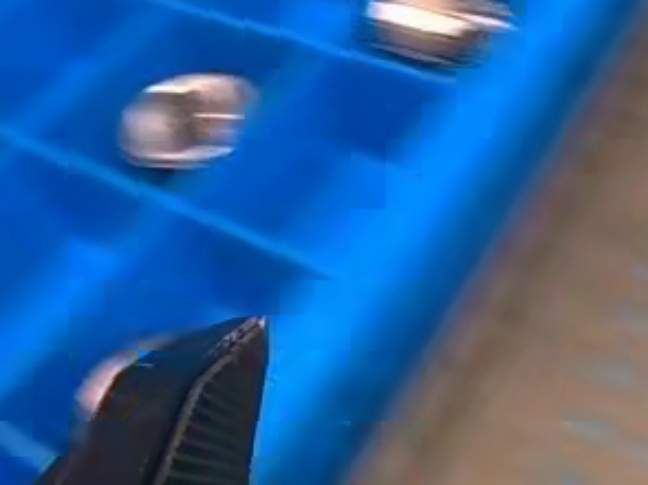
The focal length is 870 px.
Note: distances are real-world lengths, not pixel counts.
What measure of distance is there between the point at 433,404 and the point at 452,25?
0.105 m

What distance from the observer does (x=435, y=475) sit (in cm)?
18.6

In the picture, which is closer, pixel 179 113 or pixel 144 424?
pixel 144 424

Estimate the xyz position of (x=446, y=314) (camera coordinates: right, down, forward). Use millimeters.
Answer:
(28, 16, 199)

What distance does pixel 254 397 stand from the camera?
9.8 cm

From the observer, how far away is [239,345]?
9.2cm

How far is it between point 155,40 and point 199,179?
62mm

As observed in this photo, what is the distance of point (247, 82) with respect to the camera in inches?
9.68

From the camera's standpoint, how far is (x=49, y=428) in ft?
0.646

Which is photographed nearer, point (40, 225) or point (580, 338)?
point (580, 338)

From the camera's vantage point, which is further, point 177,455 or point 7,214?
point 7,214

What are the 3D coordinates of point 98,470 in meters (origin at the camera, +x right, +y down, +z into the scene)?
(-0.017, 0.018, 0.069)

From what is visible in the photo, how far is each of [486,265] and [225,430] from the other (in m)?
0.135

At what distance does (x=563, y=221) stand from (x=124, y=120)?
0.410 feet

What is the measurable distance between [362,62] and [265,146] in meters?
0.033

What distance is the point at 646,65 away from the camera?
0.823 feet

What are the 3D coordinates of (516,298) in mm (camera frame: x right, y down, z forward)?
(47, 14, 209)

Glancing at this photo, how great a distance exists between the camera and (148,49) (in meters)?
0.250

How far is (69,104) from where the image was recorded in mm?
240

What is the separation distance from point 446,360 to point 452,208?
0.044 metres

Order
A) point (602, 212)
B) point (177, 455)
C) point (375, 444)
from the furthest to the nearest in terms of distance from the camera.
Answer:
point (602, 212), point (375, 444), point (177, 455)

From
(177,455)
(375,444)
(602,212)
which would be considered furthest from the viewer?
(602,212)

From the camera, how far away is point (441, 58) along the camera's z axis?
0.239 meters
